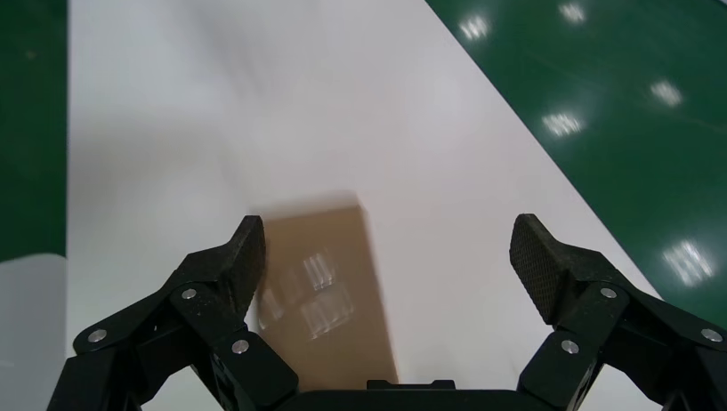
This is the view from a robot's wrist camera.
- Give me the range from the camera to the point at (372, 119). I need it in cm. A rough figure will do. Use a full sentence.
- The point at (372, 119) appears at a camera distance of 52cm.
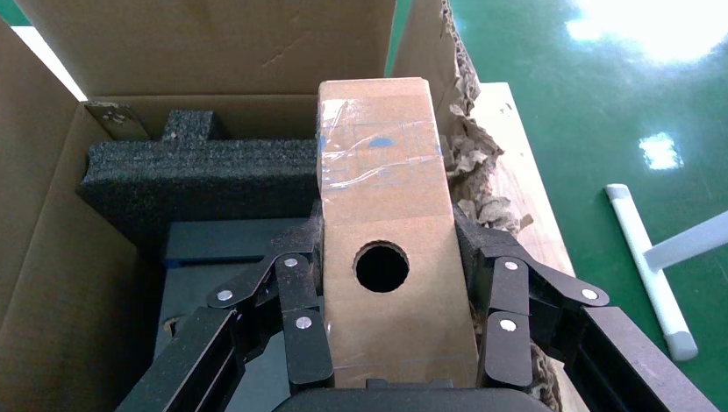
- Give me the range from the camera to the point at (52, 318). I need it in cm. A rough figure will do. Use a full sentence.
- The point at (52, 318) appears at a camera distance of 30cm.
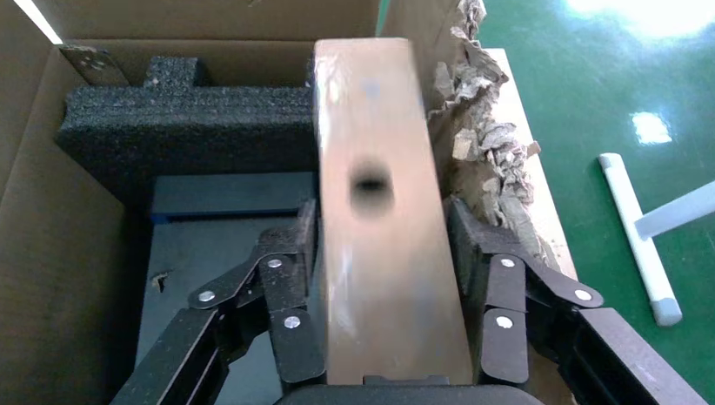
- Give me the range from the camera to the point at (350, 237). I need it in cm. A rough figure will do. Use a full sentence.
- The point at (350, 237) appears at a camera distance of 14cm.
